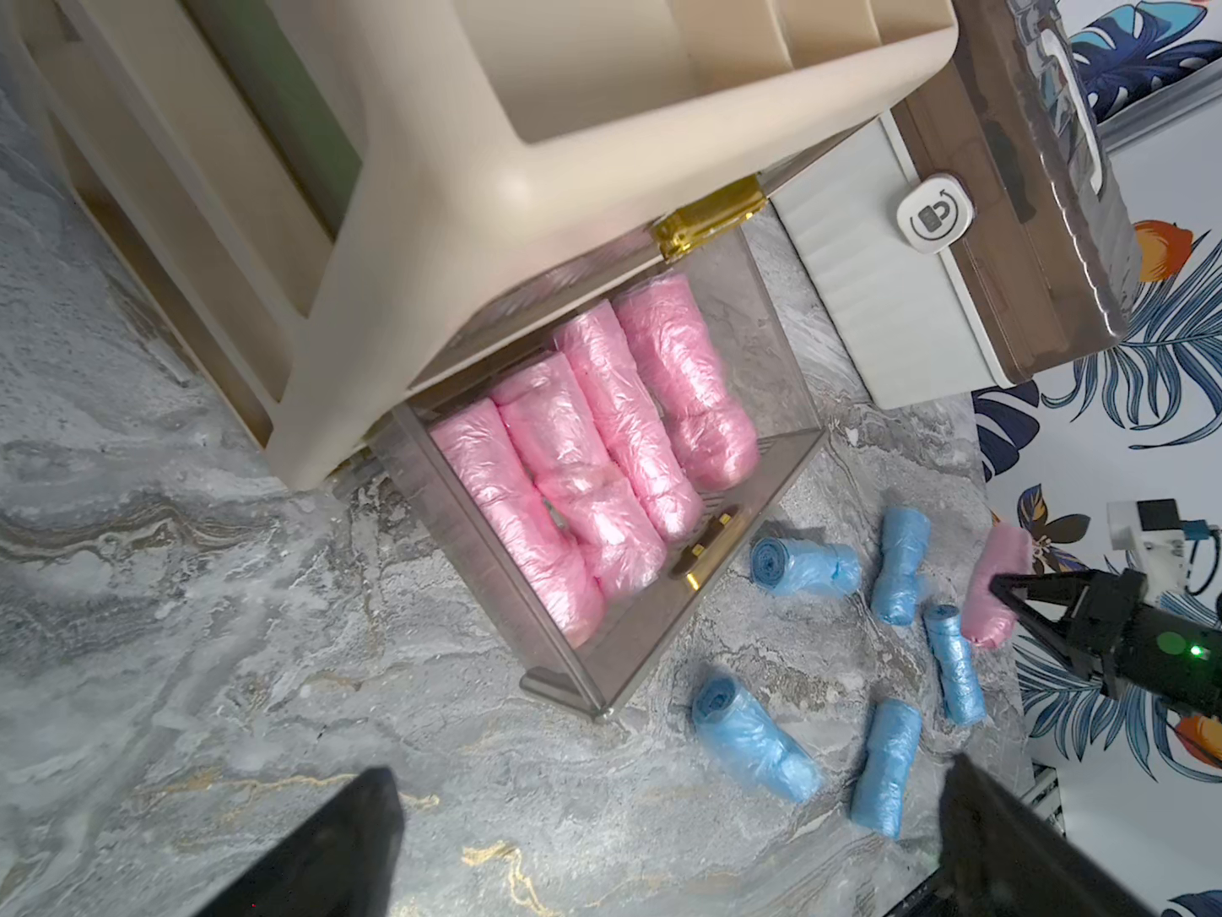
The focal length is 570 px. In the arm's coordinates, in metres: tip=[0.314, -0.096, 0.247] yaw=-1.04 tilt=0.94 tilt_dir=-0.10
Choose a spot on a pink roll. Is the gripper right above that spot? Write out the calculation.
Pink roll: pixel (471, 437)
Going straight down, the gripper lands at: (367, 690)
Gap right in the picture ~ 0.004 m
Gap up in the picture ~ 0.094 m
Picture right, in the arm's axes = (cos(yaw), sin(yaw)) = (cos(-1.04), sin(-1.04)) = (0.506, -0.862)
Picture up, in the arm's axes = (-sin(yaw), cos(yaw)) = (0.862, 0.506)
Move = gap right * picture right + gap up * picture up = 0.004 * (0.506, -0.862) + 0.094 * (0.862, 0.506) = (0.083, 0.044) m
New position = tip + move = (0.314, -0.096) + (0.083, 0.044) = (0.397, -0.052) m
Distance to move = sqrt(0.083**2 + 0.044**2) = 0.094 m
Lined up (within 0.02 m)? 0.094 >= 0.02, so no
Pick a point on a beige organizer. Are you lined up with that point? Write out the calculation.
Beige organizer: pixel (364, 181)
Going straight down, the gripper lands at: (367, 690)
Gap right in the picture ~ -0.056 m
Gap up in the picture ~ 0.088 m
Picture right, in the arm's axes = (cos(yaw), sin(yaw)) = (cos(-1.04), sin(-1.04)) = (0.506, -0.862)
Picture up, in the arm's axes = (-sin(yaw), cos(yaw)) = (0.862, 0.506)
Move = gap right * picture right + gap up * picture up = -0.056 * (0.506, -0.862) + 0.088 * (0.862, 0.506) = (0.048, 0.093) m
New position = tip + move = (0.314, -0.096) + (0.048, 0.093) = (0.362, -0.003) m
Distance to move = sqrt(0.048**2 + 0.093**2) = 0.105 m
Lined up (within 0.02 m)? 0.105 >= 0.02, so no
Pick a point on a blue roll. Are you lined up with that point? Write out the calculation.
Blue roll: pixel (764, 757)
Going straight down, the gripper lands at: (367, 690)
Gap right in the picture ~ 0.239 m
Gap up in the picture ~ -0.053 m
Picture right, in the arm's axes = (cos(yaw), sin(yaw)) = (cos(-1.04), sin(-1.04)) = (0.506, -0.862)
Picture up, in the arm's axes = (-sin(yaw), cos(yaw)) = (0.862, 0.506)
Move = gap right * picture right + gap up * picture up = 0.239 * (0.506, -0.862) + (-0.053) * (0.862, 0.506) = (0.075, -0.233) m
New position = tip + move = (0.314, -0.096) + (0.075, -0.233) = (0.389, -0.329) m
Distance to move = sqrt(0.075**2 + (-0.233)**2) = 0.245 m
Lined up (within 0.02 m)? 0.245 >= 0.02, so no
